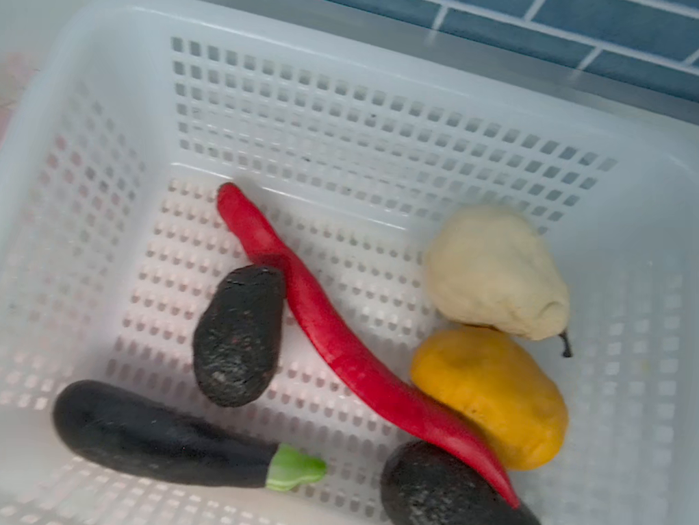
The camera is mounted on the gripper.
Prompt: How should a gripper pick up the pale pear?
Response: Grip it gently around its rounded body and avoid pulling on the stem.

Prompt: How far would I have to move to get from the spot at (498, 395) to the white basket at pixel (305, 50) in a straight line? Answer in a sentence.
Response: Measured in 3D, the distance from the spot at (498, 395) to the white basket at pixel (305, 50) is 0.193 m.

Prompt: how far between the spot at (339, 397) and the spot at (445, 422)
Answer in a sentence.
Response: From the spot at (339, 397) to the spot at (445, 422) it is 0.080 m.

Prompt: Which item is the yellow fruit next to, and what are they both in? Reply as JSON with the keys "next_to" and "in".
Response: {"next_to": "pale pear", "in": "white basket"}

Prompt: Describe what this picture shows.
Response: A white plastic basket with holes holds a long red chilli, an aubergine, two dark avocados, a pale pear and a yellow fruit, with blue tiles behind it.

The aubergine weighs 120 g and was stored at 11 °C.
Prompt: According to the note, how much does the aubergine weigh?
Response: The aubergine weighs 120 g.

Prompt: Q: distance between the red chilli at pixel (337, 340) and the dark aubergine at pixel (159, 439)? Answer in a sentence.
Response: The direct distance between the red chilli at pixel (337, 340) and the dark aubergine at pixel (159, 439) works out to 0.115 m.

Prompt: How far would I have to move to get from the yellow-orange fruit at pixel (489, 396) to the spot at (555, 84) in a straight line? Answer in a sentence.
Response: Measured in 3D, the distance from the yellow-orange fruit at pixel (489, 396) to the spot at (555, 84) is 0.283 m.

